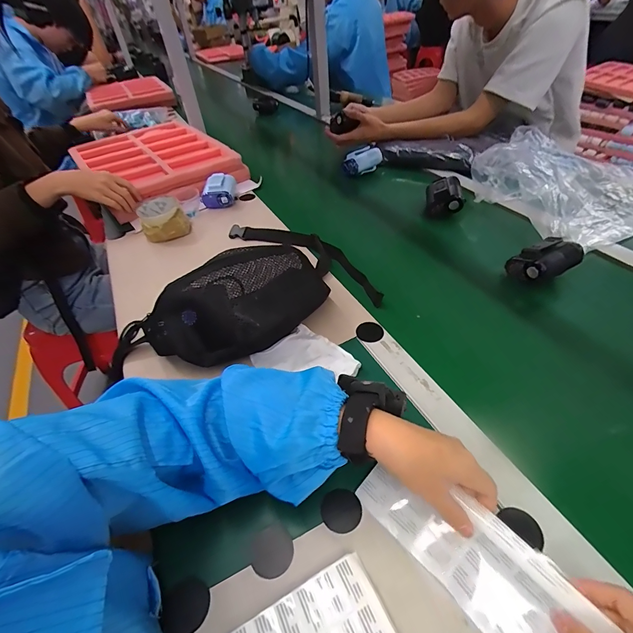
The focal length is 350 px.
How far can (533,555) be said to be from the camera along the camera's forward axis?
0.883 ft

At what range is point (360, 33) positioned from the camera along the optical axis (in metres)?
1.65

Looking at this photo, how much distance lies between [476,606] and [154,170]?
994 mm

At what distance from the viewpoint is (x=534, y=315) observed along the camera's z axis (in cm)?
54.7

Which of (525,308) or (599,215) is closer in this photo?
(525,308)

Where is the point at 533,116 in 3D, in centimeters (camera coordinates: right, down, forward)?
(62.1, -57.3, 99.5)

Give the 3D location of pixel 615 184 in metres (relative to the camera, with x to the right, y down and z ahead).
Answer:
(0.621, -0.273, 0.720)

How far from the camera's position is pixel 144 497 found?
242mm

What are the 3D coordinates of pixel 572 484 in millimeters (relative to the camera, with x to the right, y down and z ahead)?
(335, 219, 453)

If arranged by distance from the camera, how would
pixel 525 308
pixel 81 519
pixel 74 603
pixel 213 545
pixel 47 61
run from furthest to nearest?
1. pixel 47 61
2. pixel 525 308
3. pixel 213 545
4. pixel 81 519
5. pixel 74 603

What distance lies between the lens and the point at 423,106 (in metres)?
1.16

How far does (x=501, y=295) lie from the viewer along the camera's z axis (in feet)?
1.93

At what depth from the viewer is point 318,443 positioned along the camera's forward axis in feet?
0.93

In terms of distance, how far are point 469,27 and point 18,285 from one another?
1459 millimetres

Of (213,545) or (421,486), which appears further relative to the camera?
(213,545)

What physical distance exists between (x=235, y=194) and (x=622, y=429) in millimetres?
856

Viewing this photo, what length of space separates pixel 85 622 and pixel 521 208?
2.597 ft

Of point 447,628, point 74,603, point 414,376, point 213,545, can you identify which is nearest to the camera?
point 74,603

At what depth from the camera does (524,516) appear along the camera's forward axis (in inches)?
12.25

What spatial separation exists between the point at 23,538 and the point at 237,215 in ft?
2.23

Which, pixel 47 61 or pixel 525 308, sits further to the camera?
pixel 47 61

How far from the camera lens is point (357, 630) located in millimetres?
259

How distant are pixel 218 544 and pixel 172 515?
5.9 cm
